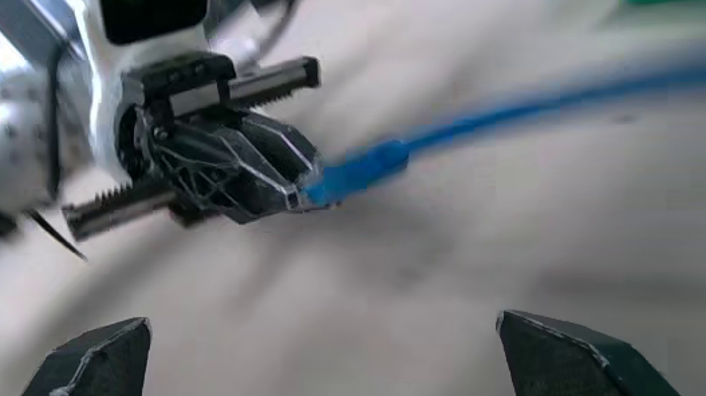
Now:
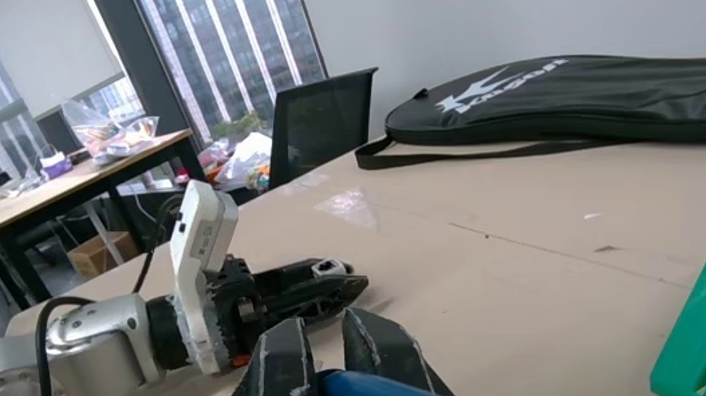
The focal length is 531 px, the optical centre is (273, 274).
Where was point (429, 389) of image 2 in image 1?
on the gripper
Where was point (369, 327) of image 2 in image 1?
on the gripper
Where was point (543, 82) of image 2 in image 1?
out of view
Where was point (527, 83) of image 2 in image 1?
out of view
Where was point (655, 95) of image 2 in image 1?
out of view
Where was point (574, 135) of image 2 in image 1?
out of view
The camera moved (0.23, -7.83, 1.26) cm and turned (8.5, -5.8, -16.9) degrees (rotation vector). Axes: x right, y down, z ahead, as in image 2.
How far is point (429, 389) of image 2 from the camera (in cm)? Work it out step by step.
Match in image 1: it moves with the camera, so can't triangulate
Depth ≈ 6.9 cm
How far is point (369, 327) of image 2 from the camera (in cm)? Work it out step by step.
Match in image 1: it moves with the camera, so can't triangulate
Depth ≈ 8.7 cm
